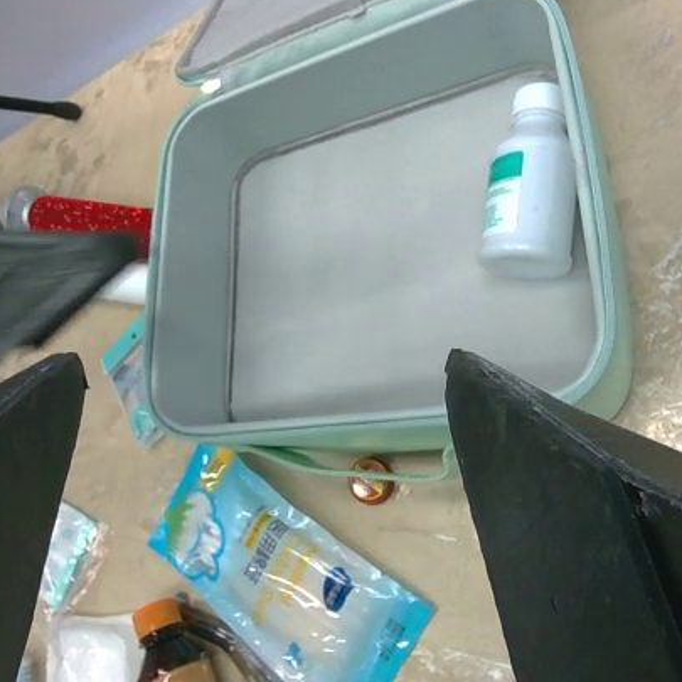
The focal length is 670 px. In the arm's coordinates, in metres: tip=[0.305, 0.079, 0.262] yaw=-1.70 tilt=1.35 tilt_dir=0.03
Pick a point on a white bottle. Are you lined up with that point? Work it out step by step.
White bottle: at (527, 236)
Going straight down, the gripper lands at: (544, 485)
Offset right in the picture ≈ 0.024 m (measured in the arm's xy plane; from this camera angle, the point appears left of the landing spot)
Offset up in the picture ≈ 0.109 m
Picture right, in the arm's axes = (cos(yaw), sin(yaw)) = (cos(-1.70), sin(-1.70)) = (-0.129, -0.992)
Picture up, in the arm's axes = (-sin(yaw), cos(yaw)) = (0.992, -0.129)
Move = offset right × picture right + offset up × picture up = 0.024 × (-0.129, -0.992) + 0.109 × (0.992, -0.129) = (0.105, -0.038) m
Target = tip + move = (0.305, 0.079) + (0.105, -0.038) = (0.410, 0.041) m
Distance to move = √(0.105² + (-0.038)²) = 0.112 m
Lined up (within 0.02 m)? 0.112 ≥ 0.02, so no
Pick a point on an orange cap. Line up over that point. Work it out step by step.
Orange cap: at (157, 615)
Going straight down, the gripper lands at: (544, 485)
Offset right in the picture ≈ -0.227 m
Offset up in the picture ≈ -0.062 m
Picture right, in the arm's axes = (cos(yaw), sin(yaw)) = (cos(-1.70), sin(-1.70)) = (-0.129, -0.992)
Picture up, in the arm's axes = (-sin(yaw), cos(yaw)) = (0.992, -0.129)
Move = offset right × picture right + offset up × picture up = -0.227 × (-0.129, -0.992) + (-0.062) × (0.992, -0.129) = (-0.032, 0.233) m
Target = tip + move = (0.305, 0.079) + (-0.032, 0.233) = (0.273, 0.312) m
Distance to move = √((-0.032)² + 0.233²) = 0.235 m
Already lined up (within 0.02 m)? 0.235 ≥ 0.02, so no
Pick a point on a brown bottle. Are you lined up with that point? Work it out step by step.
Brown bottle: at (175, 657)
Going straight down, the gripper lands at: (544, 485)
Offset right in the picture ≈ -0.211 m
Offset up in the picture ≈ -0.084 m
Picture right, in the arm's axes = (cos(yaw), sin(yaw)) = (cos(-1.70), sin(-1.70)) = (-0.129, -0.992)
Picture up, in the arm's axes = (-sin(yaw), cos(yaw)) = (0.992, -0.129)
Move = offset right × picture right + offset up × picture up = -0.211 × (-0.129, -0.992) + (-0.084) × (0.992, -0.129) = (-0.056, 0.220) m
Target = tip + move = (0.305, 0.079) + (-0.056, 0.220) = (0.249, 0.299) m
Distance to move = √((-0.056)² + 0.220²) = 0.227 m
Lined up (within 0.02 m)? 0.227 ≥ 0.02, so no
